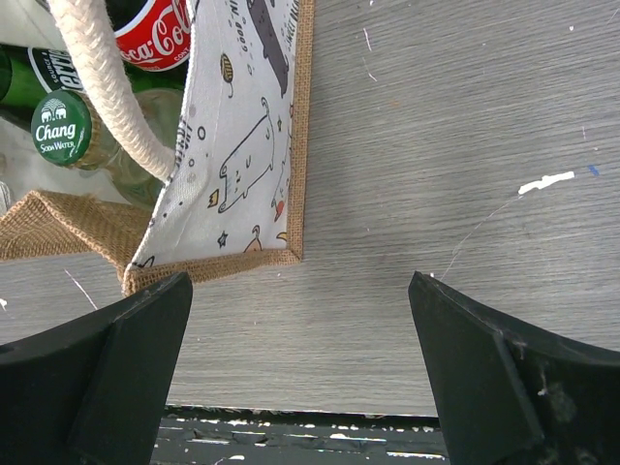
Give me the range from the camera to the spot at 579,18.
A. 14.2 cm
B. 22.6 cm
B. 22.6 cm
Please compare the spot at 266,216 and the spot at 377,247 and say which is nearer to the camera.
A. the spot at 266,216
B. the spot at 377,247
A. the spot at 266,216
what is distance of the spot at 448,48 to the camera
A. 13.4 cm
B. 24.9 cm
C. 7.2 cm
B. 24.9 cm
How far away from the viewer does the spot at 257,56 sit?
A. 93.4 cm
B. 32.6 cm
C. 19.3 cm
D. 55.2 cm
C. 19.3 cm
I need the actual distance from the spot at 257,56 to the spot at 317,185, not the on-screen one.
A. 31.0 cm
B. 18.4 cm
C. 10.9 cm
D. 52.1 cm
C. 10.9 cm
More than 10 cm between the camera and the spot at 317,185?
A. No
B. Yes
B. Yes
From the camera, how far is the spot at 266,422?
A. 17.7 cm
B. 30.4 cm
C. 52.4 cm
B. 30.4 cm
